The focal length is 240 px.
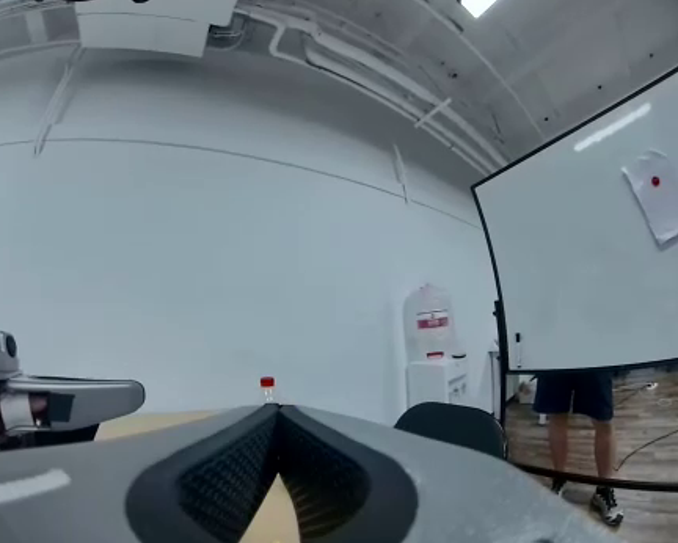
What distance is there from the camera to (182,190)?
97.0 cm

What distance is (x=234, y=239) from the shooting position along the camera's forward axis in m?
1.059

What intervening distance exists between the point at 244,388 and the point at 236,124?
4.873 ft

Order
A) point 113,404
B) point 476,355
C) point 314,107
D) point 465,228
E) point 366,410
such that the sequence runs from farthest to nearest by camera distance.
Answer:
point 465,228, point 476,355, point 314,107, point 366,410, point 113,404

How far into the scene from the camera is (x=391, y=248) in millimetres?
1670

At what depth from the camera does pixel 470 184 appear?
293.7 cm

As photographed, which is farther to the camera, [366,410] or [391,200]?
[391,200]

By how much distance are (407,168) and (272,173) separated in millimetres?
1342

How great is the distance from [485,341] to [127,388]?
2.681 metres

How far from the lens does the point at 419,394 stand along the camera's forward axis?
53.29 inches

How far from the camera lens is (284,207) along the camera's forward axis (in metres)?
1.271

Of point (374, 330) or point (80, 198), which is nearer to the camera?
point (80, 198)

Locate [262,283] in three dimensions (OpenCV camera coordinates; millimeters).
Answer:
(-359, 54, 1084)

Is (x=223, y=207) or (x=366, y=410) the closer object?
(x=223, y=207)

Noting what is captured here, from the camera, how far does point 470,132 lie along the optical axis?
197.1 cm

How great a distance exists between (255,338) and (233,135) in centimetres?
116.4

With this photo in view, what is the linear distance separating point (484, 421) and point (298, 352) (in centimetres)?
80.7

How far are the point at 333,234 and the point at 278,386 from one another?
0.892 metres

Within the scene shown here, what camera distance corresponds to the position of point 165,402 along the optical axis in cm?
69.9

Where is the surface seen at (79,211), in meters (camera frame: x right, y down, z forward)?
(-1.127, -0.313, 0.656)

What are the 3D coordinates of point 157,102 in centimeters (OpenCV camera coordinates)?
(-99.9, -105.4, 99.5)

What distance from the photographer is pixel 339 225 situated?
145.9 cm

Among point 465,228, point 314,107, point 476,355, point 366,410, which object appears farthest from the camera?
point 465,228
